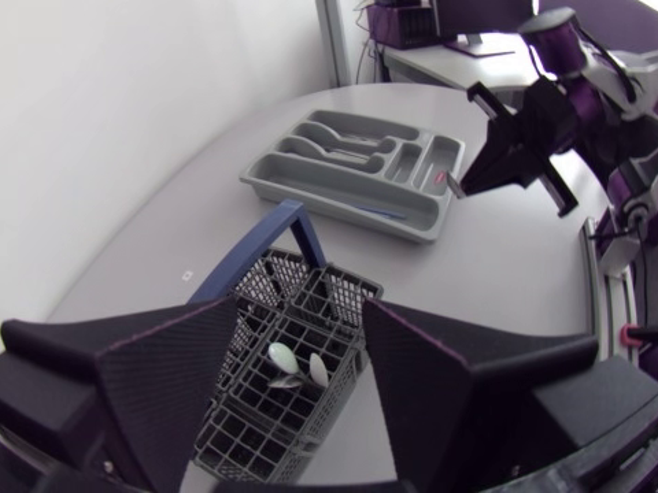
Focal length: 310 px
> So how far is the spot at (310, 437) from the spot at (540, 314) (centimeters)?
33.6 centimeters.
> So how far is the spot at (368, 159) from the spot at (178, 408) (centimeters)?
59.3 centimeters.
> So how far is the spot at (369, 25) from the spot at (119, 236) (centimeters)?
135.6 centimeters.
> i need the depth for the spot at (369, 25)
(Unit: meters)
1.181 meters.
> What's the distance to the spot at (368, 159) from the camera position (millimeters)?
605 millimeters.
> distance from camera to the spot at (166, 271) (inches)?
19.2 inches.
